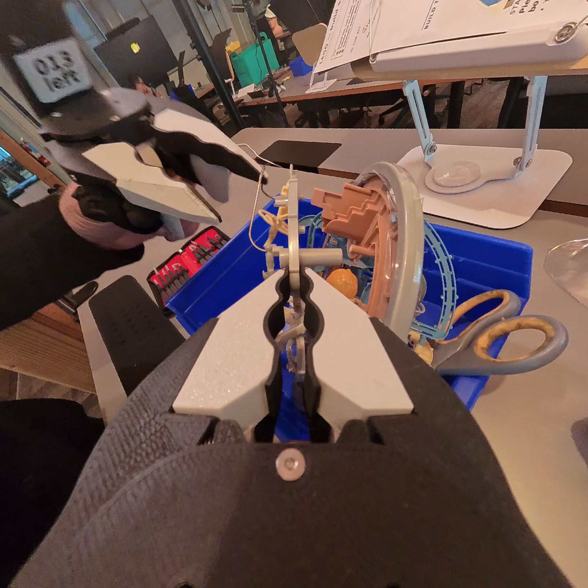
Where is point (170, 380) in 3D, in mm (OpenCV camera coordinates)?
(-35, 25, 70)

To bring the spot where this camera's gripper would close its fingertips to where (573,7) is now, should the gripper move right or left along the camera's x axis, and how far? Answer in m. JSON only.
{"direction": "right", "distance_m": 0.210}

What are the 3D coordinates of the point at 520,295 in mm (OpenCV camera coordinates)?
(180, 1, 197)

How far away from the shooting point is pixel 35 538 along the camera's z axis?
0.617ft

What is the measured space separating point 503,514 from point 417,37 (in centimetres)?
39.3

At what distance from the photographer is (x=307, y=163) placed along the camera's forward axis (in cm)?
59.1

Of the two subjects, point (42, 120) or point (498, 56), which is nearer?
point (42, 120)

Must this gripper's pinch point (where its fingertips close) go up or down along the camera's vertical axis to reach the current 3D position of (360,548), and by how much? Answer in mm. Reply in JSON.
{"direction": "down", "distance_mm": 56}

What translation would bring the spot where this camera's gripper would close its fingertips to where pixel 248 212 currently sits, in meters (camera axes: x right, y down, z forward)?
(-0.104, -0.170, 0.404)

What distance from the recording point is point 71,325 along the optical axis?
76.5 cm

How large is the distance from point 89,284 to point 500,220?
834 millimetres

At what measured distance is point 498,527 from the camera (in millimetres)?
44

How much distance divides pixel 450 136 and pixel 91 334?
0.783 m

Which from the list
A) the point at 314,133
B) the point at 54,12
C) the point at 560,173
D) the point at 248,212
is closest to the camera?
the point at 54,12

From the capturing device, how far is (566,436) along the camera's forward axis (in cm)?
18.8

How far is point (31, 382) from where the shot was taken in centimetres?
219.4

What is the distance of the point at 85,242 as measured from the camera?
25.1cm

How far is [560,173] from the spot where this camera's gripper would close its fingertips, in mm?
409

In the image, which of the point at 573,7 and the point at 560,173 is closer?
the point at 573,7

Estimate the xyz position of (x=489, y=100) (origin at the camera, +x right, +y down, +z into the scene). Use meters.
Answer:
(1.717, -1.699, 2.167)

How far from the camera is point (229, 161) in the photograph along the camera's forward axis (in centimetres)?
16.9

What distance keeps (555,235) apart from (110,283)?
0.801 metres

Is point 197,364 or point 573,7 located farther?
point 573,7

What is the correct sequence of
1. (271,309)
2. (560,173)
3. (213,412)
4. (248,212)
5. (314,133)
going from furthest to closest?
(314,133) > (248,212) > (560,173) > (271,309) > (213,412)

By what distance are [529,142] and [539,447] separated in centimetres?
32.8

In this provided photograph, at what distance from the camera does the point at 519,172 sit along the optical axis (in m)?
0.336

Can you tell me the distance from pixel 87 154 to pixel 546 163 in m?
0.516
